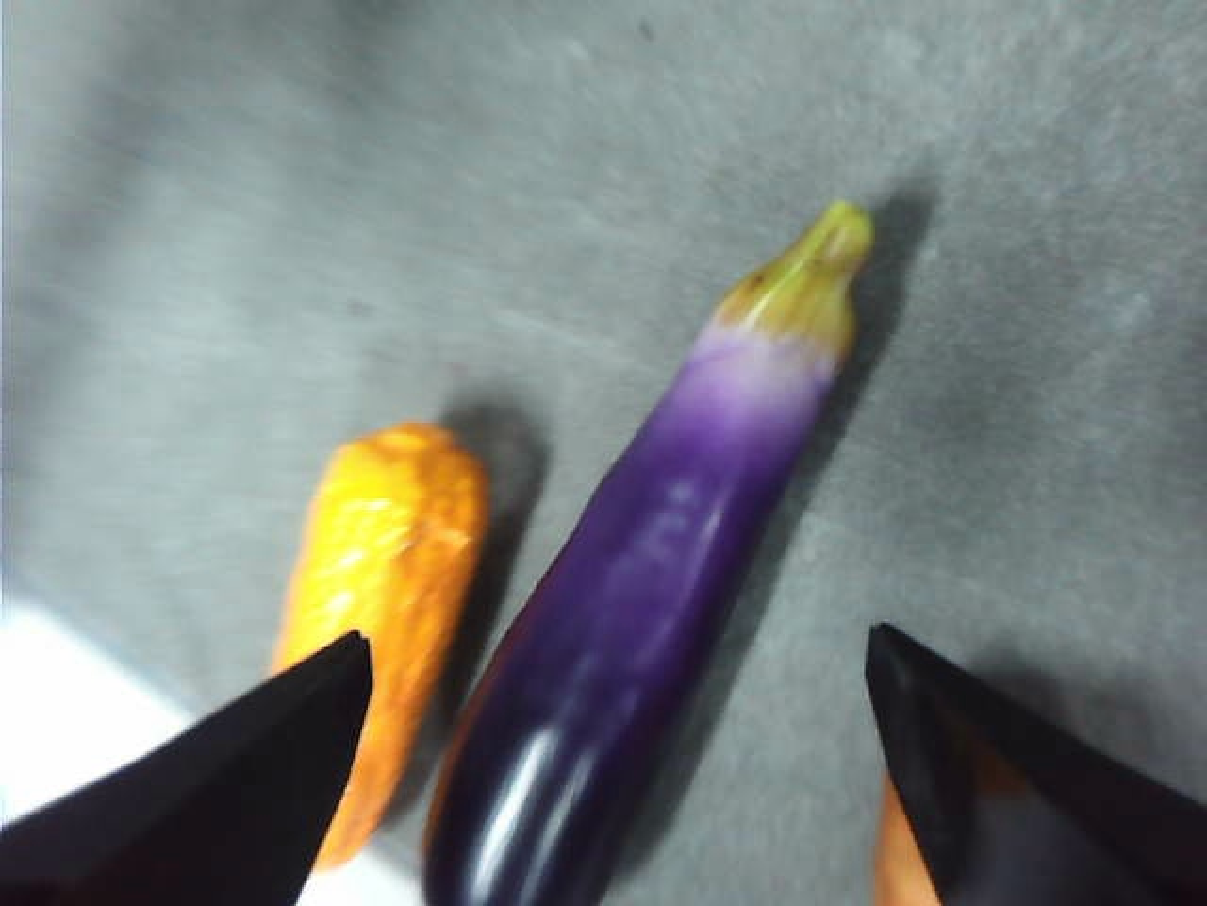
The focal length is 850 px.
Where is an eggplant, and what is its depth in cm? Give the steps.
Position in the image: (559, 740)
Edges: (578, 526), (734, 596)
Size in the image = √((734 - 578)² + (596 - 526)²) = 171 px
Actual size ≈ 4.1 cm
Distance = focal length × actual size / size in the image = 850 × 4.1 / 171 = 20.4 cm
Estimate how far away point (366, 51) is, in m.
0.282
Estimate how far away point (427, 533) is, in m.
0.223
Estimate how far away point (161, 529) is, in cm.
31.5
